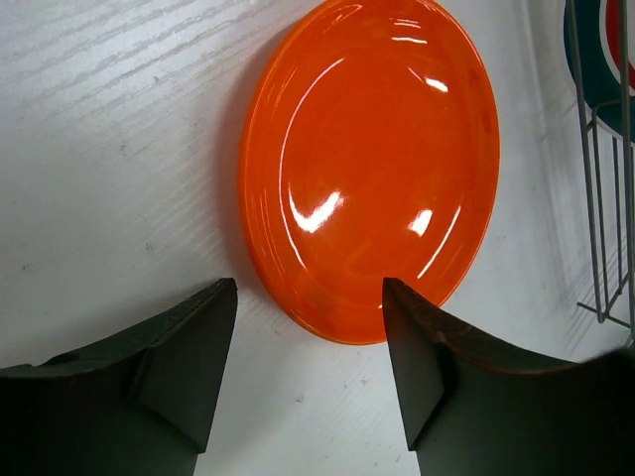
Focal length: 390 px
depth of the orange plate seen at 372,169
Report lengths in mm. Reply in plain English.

Approximately 171 mm.

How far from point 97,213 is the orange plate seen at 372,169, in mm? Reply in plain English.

It comes to 108 mm.

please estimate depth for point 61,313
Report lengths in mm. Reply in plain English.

Looks like 117 mm.

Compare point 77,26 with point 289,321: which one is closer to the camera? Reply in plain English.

point 77,26

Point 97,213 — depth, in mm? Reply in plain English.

About 118 mm.

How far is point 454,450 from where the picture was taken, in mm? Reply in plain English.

About 73 mm from the camera.

